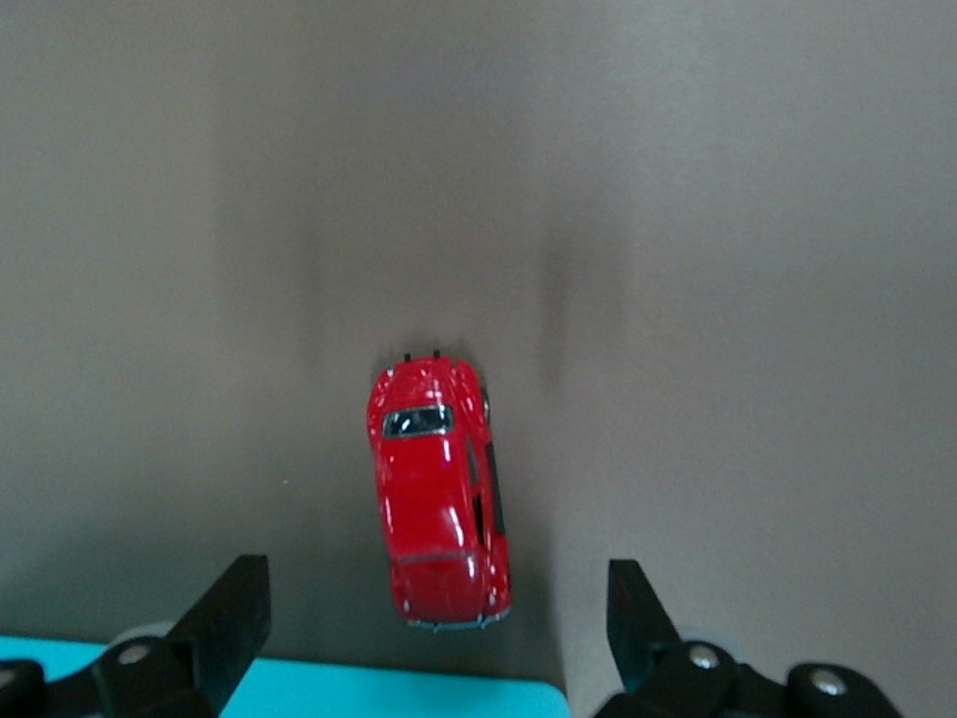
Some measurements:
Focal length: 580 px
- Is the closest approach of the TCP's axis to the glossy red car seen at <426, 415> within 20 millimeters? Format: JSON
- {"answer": false}
